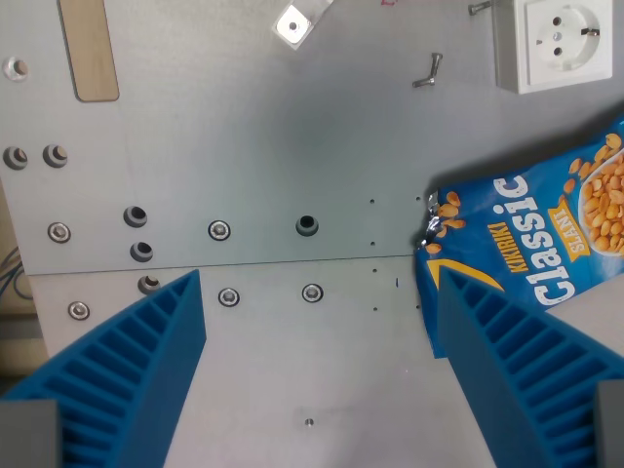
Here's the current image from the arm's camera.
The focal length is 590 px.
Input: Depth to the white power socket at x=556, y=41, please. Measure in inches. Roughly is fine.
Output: Around 15 inches.
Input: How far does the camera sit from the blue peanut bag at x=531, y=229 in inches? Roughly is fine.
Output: Around 17 inches.
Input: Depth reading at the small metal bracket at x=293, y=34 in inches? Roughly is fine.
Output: Around 16 inches.
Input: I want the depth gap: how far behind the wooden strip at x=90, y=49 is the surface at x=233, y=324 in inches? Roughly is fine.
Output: Around 3 inches.
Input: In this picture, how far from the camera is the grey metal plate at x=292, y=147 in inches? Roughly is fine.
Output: Around 17 inches.
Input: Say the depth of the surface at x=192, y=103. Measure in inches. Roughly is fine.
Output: Around 17 inches.
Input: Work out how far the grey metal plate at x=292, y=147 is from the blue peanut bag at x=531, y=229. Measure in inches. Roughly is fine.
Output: Around 7 inches.
